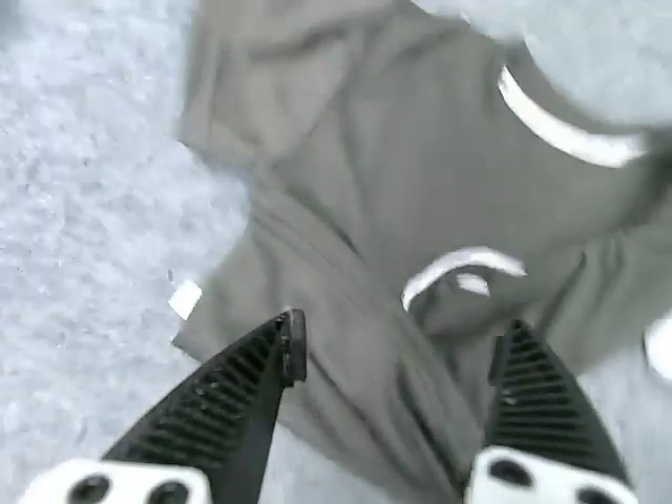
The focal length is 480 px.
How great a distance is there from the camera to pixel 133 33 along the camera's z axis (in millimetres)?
267

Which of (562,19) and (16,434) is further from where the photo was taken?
(562,19)

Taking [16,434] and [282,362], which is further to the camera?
[16,434]

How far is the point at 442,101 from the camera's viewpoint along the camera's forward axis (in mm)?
285

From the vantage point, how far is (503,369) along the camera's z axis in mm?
105

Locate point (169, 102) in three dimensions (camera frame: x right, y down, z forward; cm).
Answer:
(-8.5, -7.9, 26.4)

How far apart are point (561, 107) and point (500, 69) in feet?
0.153

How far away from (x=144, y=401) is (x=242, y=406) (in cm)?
16.4

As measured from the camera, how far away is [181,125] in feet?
0.841

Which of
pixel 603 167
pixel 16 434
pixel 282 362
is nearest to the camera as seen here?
pixel 282 362

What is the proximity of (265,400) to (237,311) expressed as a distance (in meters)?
0.145

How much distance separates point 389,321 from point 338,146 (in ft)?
0.331

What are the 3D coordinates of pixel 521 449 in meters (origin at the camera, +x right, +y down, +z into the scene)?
(0.034, 0.035, 0.082)

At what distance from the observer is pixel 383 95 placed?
27.8 cm

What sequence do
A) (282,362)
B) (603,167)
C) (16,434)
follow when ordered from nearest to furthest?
(282,362), (16,434), (603,167)

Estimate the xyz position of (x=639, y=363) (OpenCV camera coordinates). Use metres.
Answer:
(0.195, 0.072, 0.294)

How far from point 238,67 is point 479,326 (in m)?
0.196

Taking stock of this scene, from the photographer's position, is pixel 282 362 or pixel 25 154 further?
pixel 25 154

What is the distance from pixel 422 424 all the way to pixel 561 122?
0.663 feet

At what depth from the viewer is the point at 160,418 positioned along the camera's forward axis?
8.9cm

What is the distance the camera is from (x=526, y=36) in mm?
305

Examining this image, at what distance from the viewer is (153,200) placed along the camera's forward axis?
24.6 centimetres

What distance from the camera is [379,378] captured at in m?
0.248
